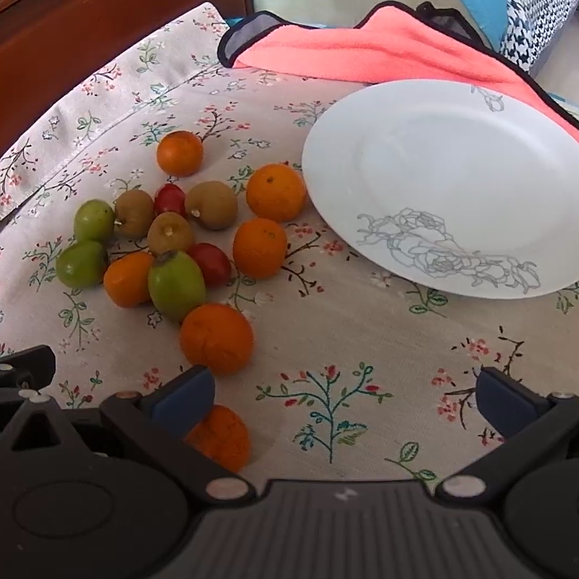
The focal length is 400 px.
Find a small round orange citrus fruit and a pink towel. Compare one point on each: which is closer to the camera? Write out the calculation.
Small round orange citrus fruit: at (276, 191), depth ≈ 20.8 cm
Pink towel: at (393, 45), depth ≈ 30.3 cm
Comparison: 20.8 < 30.3
Closer to the camera: small round orange citrus fruit
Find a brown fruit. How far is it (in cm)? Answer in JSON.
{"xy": [210, 203], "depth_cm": 21.2}
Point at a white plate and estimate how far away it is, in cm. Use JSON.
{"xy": [463, 191], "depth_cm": 23.8}
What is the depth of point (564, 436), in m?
0.069
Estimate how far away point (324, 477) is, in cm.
15.4
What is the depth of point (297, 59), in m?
0.317
